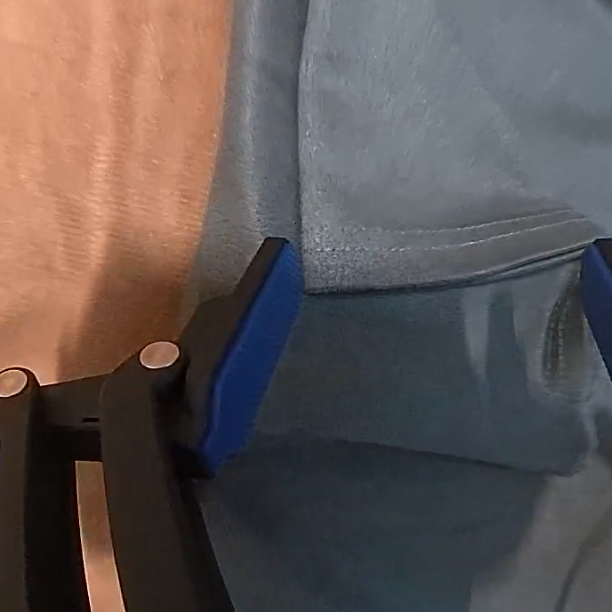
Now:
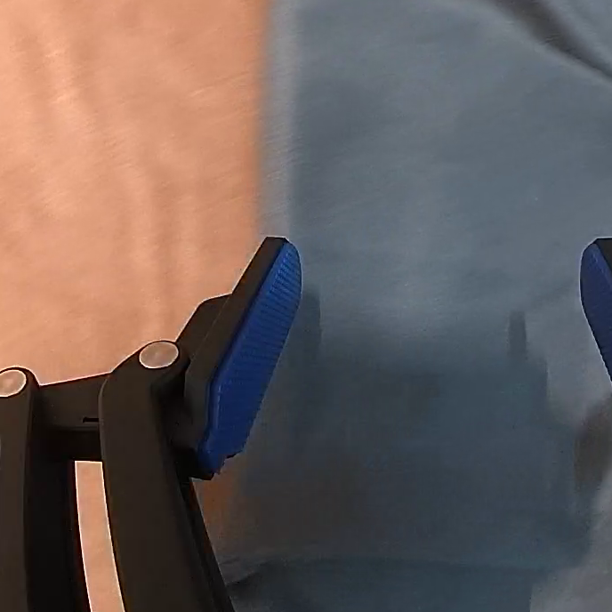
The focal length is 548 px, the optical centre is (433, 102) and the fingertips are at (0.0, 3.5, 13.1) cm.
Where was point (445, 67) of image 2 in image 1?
out of view
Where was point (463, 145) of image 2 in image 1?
out of view
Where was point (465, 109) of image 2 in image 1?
out of view
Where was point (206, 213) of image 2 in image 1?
[172, 42]
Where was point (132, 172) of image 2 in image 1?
out of view
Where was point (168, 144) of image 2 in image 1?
out of view
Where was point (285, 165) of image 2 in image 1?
out of view
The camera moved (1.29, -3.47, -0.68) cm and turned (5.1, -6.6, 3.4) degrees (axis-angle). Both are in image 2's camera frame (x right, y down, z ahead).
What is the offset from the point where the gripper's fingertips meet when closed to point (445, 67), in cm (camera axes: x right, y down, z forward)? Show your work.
Same point in image 1: out of view, so can't triangulate
Estimated depth ≈ 20.5 cm
Right of the camera = (x − centre x) × depth ÷ focal length = (445 − 433) × 20.5 ÷ 548 = 0.4 cm
Down from the camera = (y − centre y) × depth ÷ focal length = (67 − 102) × 20.5 ÷ 548 = -1.3 cm
Offset = (right, down, depth) − fingertips = (0.4, -1.3, 20.5) − (0.0, 3.5, 13.1) = (0.4, -4.8, 7.4) cm
Is that point where the fingertips would close? no
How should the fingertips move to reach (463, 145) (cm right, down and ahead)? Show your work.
Same point in image 1: out of view, so can't triangulate
Estimated depth ≈ 19.9 cm
Right of the camera = (x − centre x) × depth ÷ focal length = (463 − 433) × 19.9 ÷ 548 = 1.1 cm
Down from the camera = (y − centre y) × depth ÷ focal length = (145 − 102) × 19.9 ÷ 548 = 1.6 cm
Offset = (right, down, depth) − fingertips = (1.1, 1.6, 19.9) − (0.0, 3.5, 13.1) = (1.1, -1.9, 6.8) cm
Is that point where the fingertips would close? no
